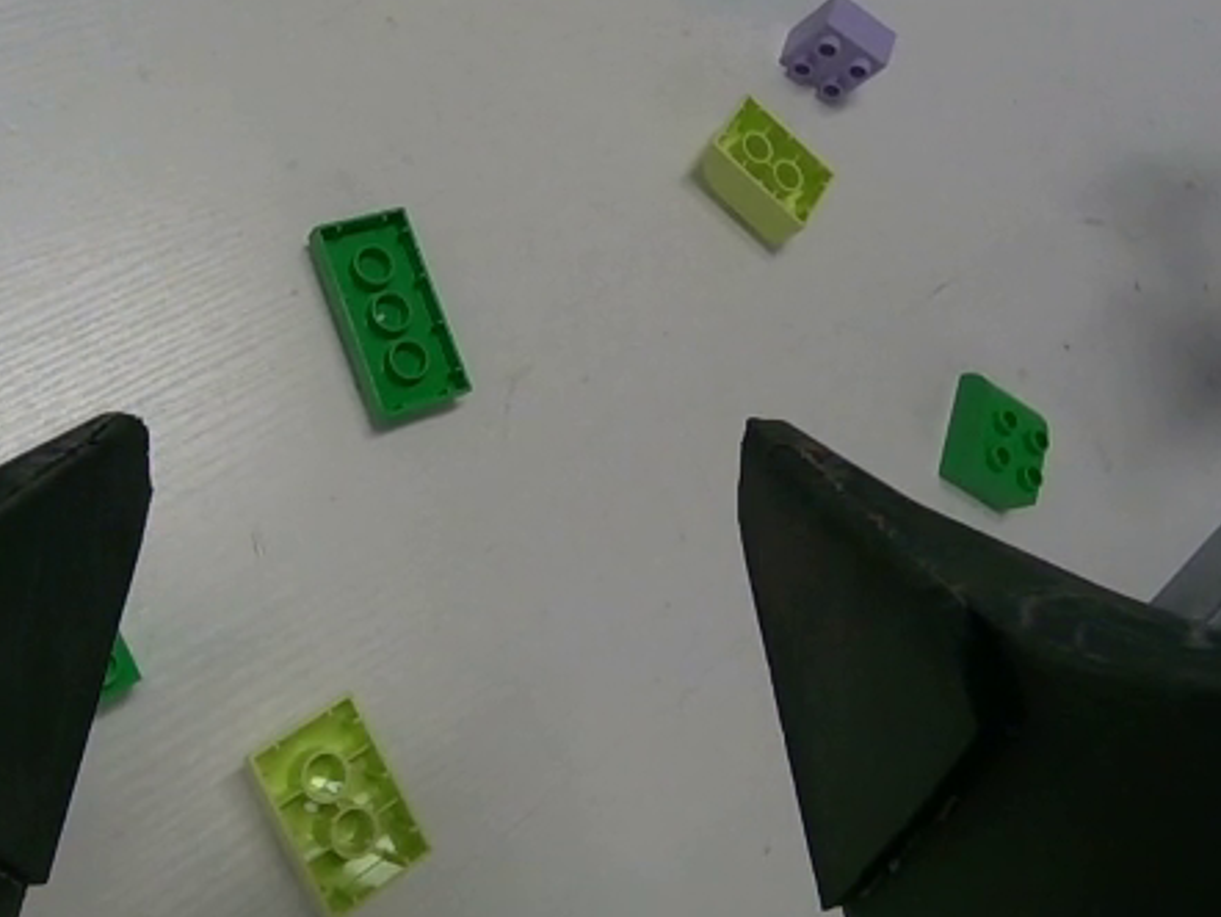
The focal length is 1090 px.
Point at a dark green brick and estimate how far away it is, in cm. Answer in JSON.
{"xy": [382, 302], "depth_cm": 34.5}
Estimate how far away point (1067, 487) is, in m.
0.45
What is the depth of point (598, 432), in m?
0.37
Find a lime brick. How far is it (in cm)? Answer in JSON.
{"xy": [335, 799], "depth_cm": 28.1}
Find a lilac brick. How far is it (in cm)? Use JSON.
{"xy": [838, 48], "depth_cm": 43.5}
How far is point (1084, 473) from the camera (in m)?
0.45
